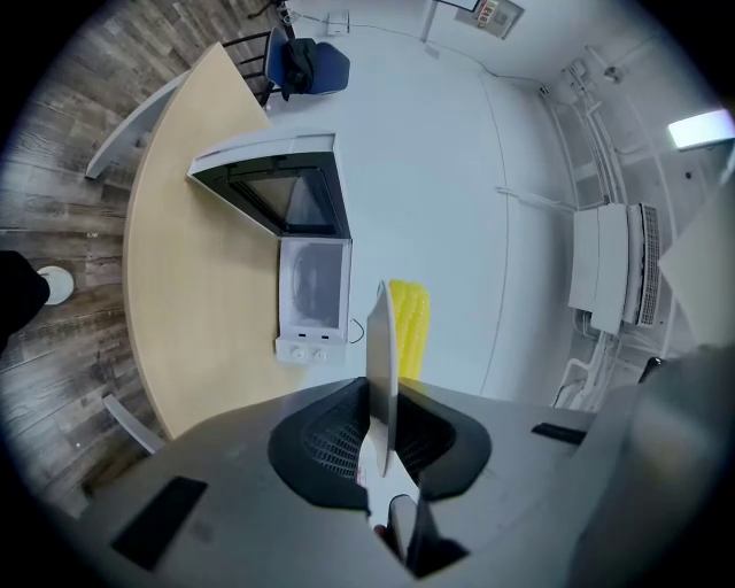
Find the distance between the spot at (388, 194) and the camera. I need it in m. Number only.
0.969

So how far away from us is the spot at (377, 218) in this picture, in m? Number only.
0.987

What is the depth value of the spot at (482, 223), in m? Number only.
1.021

Tell me the distance between the camera and the spot at (425, 226). I need it in m. Number only.
1.007

Say the depth of the spot at (355, 307). I need it in m. Number only.
1.053

